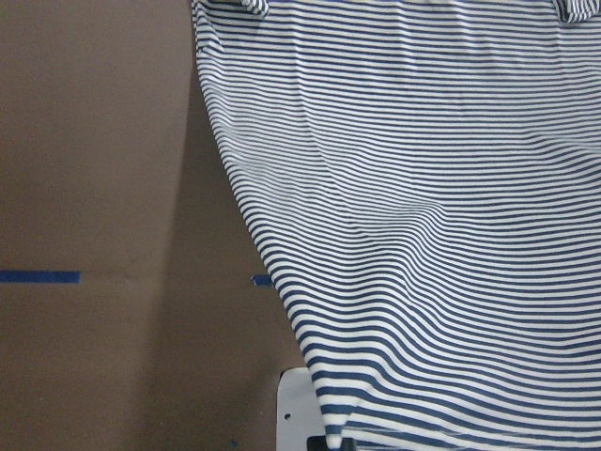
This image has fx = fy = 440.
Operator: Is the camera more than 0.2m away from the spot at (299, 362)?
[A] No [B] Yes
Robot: B
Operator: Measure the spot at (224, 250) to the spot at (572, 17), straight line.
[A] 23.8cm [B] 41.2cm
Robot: B
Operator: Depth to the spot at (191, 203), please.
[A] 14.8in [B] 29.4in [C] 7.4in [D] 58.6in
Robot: A
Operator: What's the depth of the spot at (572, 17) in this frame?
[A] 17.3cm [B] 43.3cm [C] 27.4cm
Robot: B
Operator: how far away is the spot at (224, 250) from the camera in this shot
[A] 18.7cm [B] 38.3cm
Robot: B
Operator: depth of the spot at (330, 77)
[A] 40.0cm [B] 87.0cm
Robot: A
